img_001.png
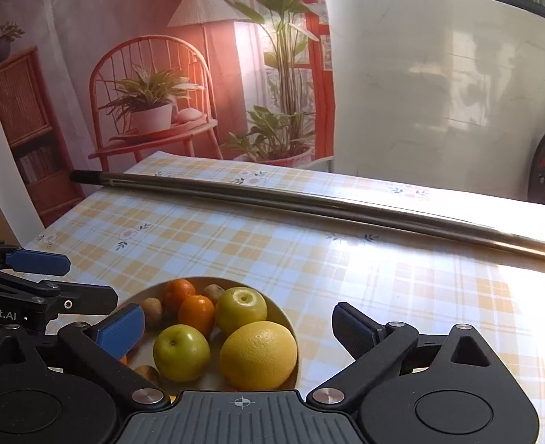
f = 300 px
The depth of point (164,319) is twenty-eight centimetres.
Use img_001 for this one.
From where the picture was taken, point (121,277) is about thirty-five centimetres away.
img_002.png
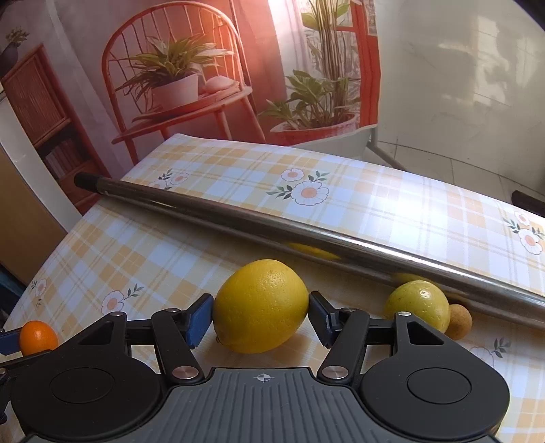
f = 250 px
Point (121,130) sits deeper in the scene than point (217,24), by fourteen centimetres.
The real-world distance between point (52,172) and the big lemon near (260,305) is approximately ninety-two centimetres.
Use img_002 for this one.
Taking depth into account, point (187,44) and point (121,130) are thirty-three centimetres apart.
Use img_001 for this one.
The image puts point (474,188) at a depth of one hundred thirty-one centimetres.
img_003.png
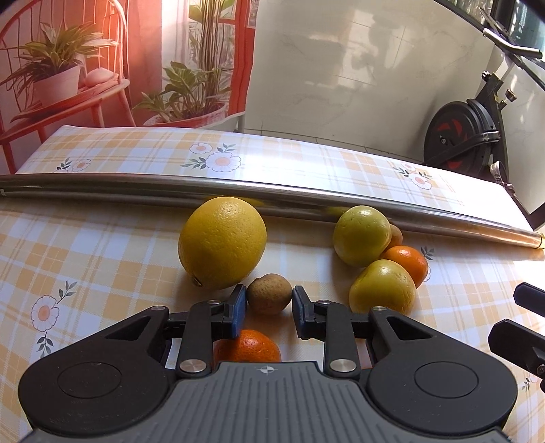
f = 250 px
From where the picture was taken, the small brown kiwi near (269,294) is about fifteen centimetres away.
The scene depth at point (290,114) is one hundred twenty-two centimetres.
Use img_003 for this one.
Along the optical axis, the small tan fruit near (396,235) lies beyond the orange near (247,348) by eight centimetres.
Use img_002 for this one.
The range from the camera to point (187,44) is fifty-four centimetres.
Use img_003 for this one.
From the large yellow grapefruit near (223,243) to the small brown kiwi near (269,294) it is four centimetres.
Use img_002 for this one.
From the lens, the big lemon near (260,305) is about twelve centimetres away.
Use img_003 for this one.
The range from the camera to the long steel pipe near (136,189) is twenty centimetres.
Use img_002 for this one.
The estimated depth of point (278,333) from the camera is twelve centimetres.
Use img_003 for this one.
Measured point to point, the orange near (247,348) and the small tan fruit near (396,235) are fifteen centimetres apart.
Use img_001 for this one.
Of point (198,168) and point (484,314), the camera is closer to point (484,314).
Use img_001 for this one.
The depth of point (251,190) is forty-six centimetres.
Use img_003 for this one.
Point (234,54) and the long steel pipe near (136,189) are eighty-three centimetres apart.
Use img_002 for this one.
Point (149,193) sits twenty-eight centimetres from the camera.
